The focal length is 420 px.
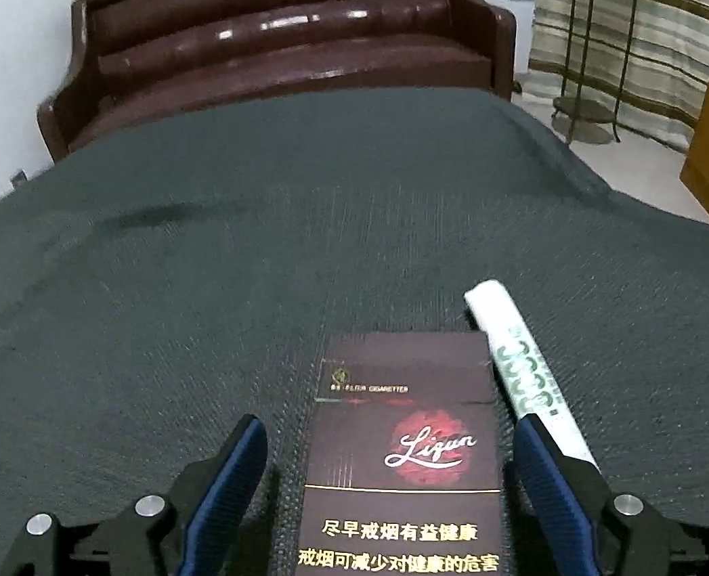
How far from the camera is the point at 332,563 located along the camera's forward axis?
8.8 centimetres

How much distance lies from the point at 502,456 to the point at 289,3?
2.00 m

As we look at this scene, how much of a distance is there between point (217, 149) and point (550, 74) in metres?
1.95

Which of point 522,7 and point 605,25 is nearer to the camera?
point 605,25

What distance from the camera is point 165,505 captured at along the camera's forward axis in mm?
71

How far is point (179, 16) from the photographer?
58.00 inches

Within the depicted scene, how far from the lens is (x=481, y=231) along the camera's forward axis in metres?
0.21

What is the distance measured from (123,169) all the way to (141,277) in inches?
8.33

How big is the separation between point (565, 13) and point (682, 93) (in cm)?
65.4

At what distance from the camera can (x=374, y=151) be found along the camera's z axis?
317 millimetres

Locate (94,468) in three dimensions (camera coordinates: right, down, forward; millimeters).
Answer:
(-107, 69, 133)

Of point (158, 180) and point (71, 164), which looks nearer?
point (158, 180)

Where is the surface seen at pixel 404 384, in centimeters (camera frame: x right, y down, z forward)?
(1.5, 3.0, 12.6)

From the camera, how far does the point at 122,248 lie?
0.752 feet

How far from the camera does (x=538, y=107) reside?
69.92 inches

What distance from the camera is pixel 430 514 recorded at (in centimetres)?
9.5

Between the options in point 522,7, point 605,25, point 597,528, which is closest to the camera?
point 597,528

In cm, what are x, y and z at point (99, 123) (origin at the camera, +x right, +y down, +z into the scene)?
(-98.4, -64.0, 130.0)

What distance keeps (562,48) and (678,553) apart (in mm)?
2133

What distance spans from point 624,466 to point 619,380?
3.7 cm

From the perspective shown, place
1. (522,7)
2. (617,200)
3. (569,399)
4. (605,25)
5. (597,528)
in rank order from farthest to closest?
(522,7) → (605,25) → (617,200) → (569,399) → (597,528)

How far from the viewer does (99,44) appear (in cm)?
142.8

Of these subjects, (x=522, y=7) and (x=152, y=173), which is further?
(x=522, y=7)
